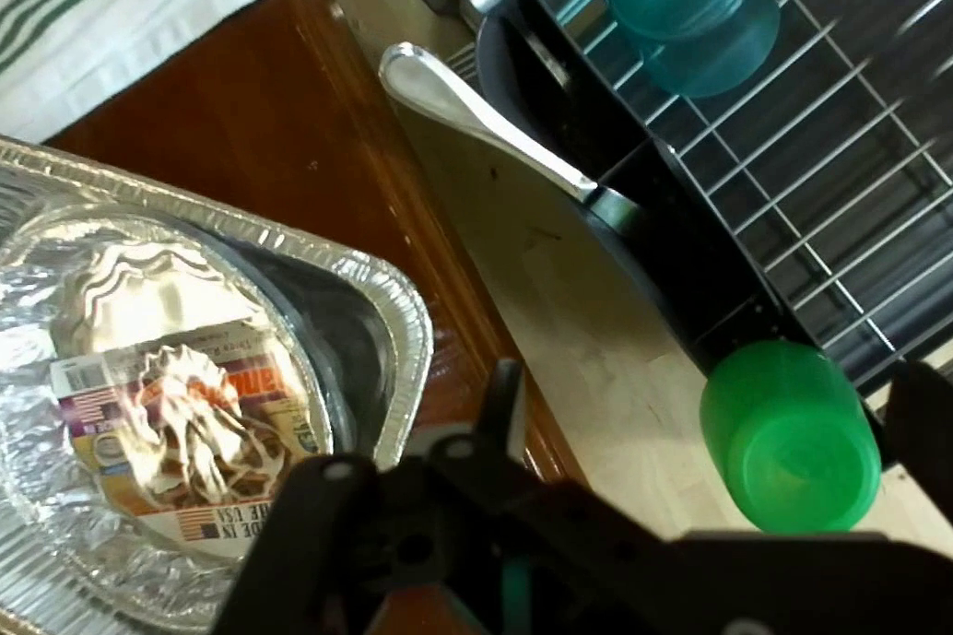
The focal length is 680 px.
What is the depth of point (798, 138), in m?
0.429
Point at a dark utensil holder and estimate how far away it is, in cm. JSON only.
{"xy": [662, 243], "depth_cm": 40.8}
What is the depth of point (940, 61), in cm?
40.4
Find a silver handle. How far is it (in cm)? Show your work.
Position in the image: (482, 118)
Opposite edges: (383, 57), (588, 193)
Span in pixels = sqrt((588 - 383)^2 + (193 - 57)^2) = 246 px
True span: about 11.6 cm
Distance = focal length * true span / span in pixels = 680 * 11.6 / 246 = 32.1 cm
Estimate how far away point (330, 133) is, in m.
0.372
